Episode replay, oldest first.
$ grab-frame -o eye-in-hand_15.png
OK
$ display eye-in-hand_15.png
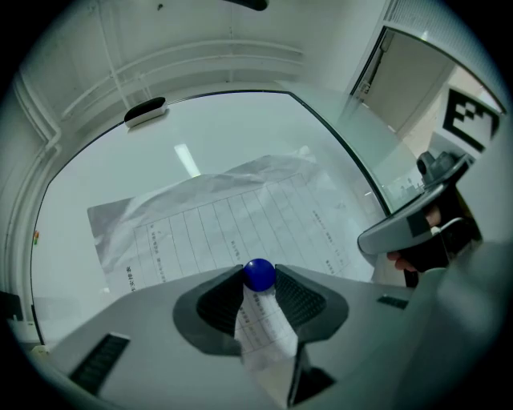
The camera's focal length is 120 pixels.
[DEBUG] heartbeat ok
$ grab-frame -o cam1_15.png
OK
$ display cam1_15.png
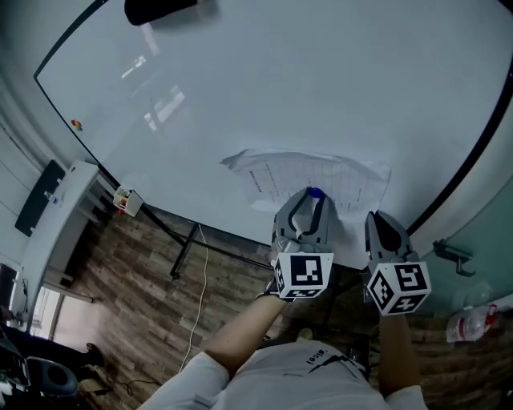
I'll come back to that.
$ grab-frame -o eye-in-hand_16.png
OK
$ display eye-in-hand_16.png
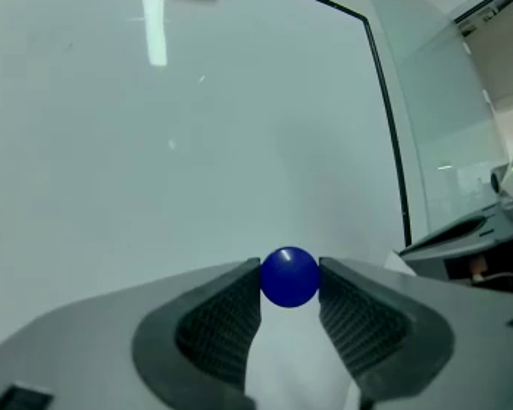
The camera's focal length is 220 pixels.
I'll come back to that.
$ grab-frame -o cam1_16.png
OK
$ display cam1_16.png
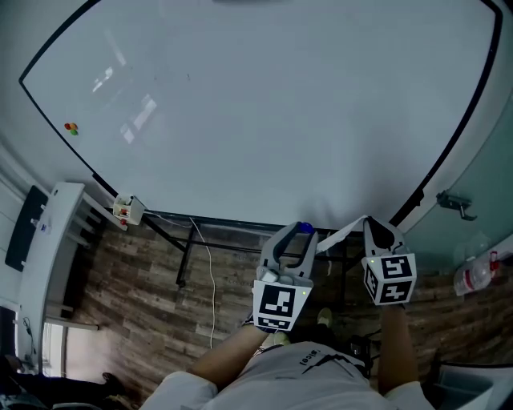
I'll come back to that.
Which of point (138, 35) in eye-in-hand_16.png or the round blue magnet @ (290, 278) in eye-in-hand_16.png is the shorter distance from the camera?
The round blue magnet @ (290, 278) in eye-in-hand_16.png.

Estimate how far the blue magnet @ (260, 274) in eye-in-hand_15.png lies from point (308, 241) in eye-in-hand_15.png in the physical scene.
61 millimeters.

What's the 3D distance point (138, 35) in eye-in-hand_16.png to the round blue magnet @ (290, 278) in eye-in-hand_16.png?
335 millimeters.

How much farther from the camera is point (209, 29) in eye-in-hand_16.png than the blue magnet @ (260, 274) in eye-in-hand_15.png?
154 millimeters.

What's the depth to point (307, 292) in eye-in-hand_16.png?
118 millimeters.

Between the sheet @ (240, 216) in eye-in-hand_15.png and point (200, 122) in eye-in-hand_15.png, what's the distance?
201 millimeters.

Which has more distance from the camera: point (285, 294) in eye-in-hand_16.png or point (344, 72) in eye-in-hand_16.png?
Point (344, 72) in eye-in-hand_16.png.

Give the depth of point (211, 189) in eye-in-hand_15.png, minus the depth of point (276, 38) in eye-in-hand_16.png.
-163 millimeters.

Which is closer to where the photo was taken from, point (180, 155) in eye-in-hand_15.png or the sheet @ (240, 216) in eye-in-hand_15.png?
The sheet @ (240, 216) in eye-in-hand_15.png.

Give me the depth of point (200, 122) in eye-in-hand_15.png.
190 millimeters.

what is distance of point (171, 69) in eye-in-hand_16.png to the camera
246 millimeters.

